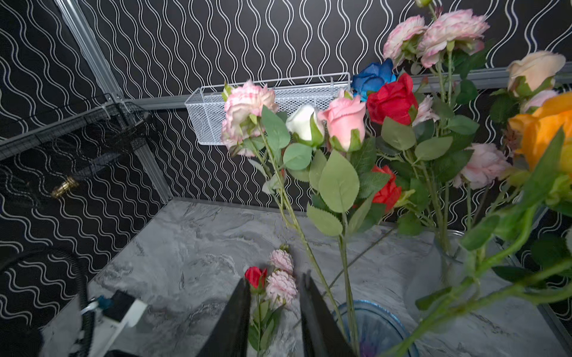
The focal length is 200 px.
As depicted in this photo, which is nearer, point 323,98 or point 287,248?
point 323,98

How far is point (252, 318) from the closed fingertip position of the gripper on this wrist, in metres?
0.449

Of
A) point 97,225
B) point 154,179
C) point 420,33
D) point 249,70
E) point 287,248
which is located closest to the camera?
point 420,33

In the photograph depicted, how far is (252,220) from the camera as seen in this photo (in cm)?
71.9

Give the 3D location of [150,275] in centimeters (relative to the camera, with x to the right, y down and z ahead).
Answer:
(-37.1, 28.5, 59.2)

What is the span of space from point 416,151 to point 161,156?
85.9 centimetres

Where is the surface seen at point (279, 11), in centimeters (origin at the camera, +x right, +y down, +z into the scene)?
(1.1, -35.1, 46.2)

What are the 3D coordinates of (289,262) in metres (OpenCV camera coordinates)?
(0.036, 0.214, 0.513)

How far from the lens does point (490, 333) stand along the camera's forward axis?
1.280ft

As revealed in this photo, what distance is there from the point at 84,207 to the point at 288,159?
75.0cm

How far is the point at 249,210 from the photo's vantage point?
29.98 inches

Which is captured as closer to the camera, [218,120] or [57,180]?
[218,120]

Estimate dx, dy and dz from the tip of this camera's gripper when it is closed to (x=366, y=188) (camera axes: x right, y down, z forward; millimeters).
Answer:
(112, -33, 149)

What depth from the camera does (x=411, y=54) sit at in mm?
365

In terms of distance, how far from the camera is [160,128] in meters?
0.748

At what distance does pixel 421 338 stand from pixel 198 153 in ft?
2.576

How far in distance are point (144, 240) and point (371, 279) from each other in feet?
2.405

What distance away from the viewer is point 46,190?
1.811 ft

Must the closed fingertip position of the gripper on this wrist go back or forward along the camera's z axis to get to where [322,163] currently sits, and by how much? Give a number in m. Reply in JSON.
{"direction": "forward", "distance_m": 0.152}

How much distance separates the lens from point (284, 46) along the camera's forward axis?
0.496 m

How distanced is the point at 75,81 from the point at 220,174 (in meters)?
0.504

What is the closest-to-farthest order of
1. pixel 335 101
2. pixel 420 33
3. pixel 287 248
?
1. pixel 335 101
2. pixel 420 33
3. pixel 287 248

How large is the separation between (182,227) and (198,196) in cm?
17.3

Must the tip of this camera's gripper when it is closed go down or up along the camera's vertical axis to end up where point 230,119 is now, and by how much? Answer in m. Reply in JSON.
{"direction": "up", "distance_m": 0.110}

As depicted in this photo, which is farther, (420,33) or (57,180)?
(57,180)

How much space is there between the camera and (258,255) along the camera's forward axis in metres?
0.599

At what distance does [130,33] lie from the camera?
587mm
